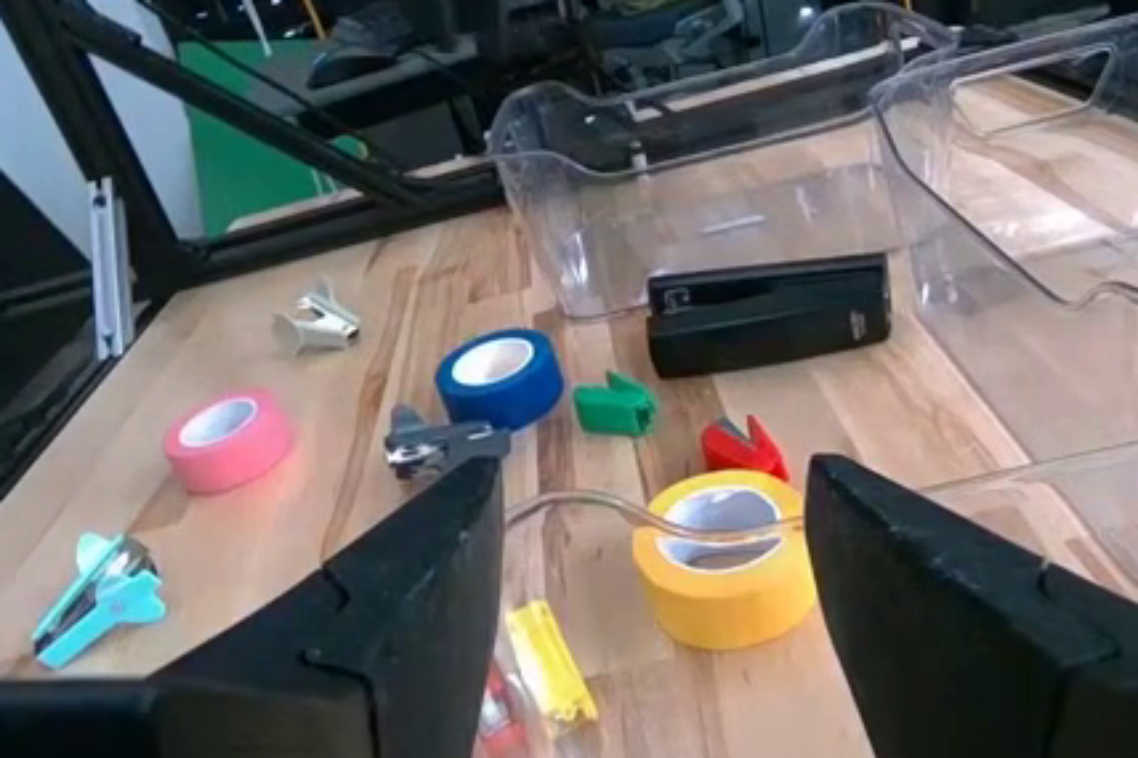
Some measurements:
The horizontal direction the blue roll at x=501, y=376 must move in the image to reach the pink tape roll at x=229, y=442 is left.
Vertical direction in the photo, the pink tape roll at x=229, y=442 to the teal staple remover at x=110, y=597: down.
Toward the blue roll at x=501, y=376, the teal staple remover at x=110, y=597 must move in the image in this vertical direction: up.
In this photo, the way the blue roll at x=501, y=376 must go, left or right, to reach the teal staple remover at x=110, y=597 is left.
